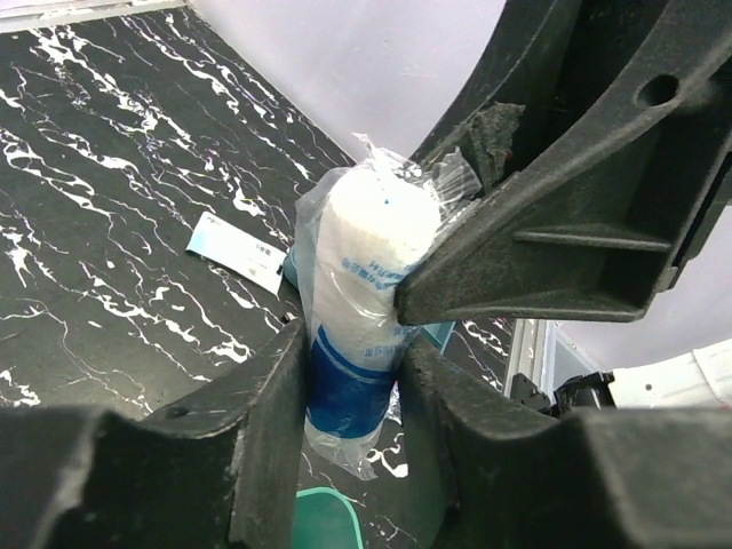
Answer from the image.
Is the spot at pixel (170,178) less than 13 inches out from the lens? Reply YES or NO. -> NO.
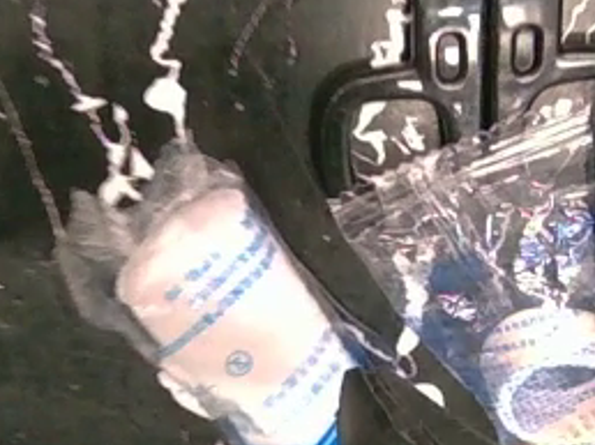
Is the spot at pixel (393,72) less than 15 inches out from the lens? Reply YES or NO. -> YES.
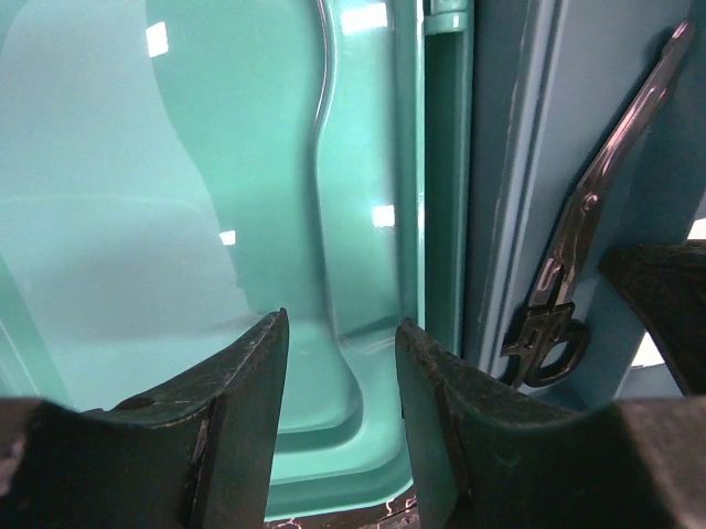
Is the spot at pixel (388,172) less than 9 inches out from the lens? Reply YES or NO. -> YES.
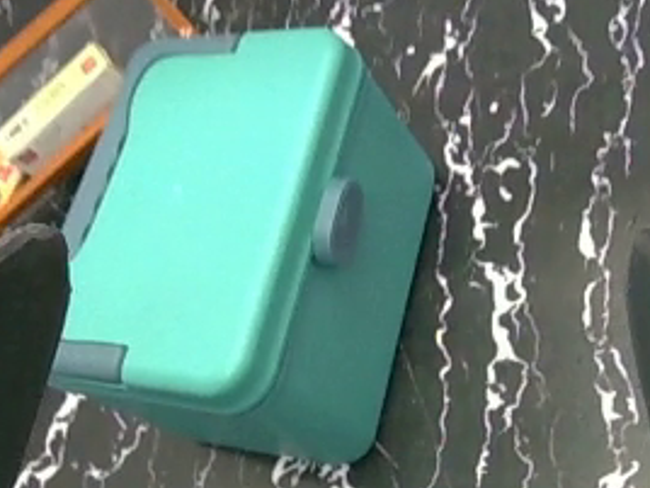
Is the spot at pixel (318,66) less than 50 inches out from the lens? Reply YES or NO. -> YES.
